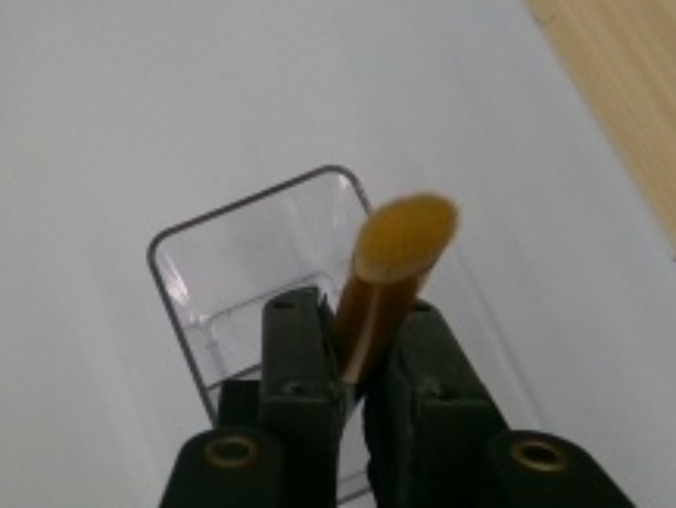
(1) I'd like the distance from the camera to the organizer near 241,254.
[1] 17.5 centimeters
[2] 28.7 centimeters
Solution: 2
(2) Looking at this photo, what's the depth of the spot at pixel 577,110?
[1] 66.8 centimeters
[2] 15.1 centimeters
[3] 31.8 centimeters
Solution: 3
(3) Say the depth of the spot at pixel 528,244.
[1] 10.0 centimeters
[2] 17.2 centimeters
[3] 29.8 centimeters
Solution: 3
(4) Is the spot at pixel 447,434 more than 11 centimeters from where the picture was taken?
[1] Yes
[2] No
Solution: 2
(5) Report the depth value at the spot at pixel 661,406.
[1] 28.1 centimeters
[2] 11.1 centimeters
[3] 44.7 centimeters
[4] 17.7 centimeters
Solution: 1
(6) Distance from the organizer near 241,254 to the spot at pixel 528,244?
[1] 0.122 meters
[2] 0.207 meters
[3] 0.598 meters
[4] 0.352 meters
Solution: 1
